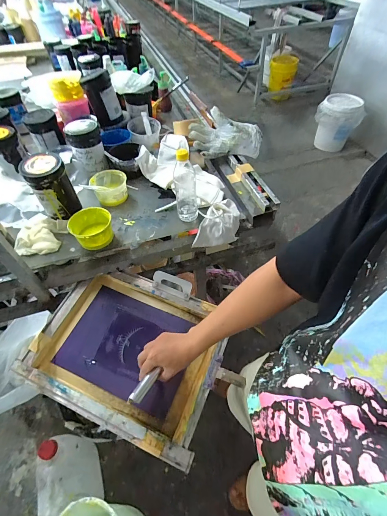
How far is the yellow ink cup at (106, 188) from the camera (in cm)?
90.9
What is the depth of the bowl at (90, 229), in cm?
77.7
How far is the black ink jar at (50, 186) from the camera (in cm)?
80.4
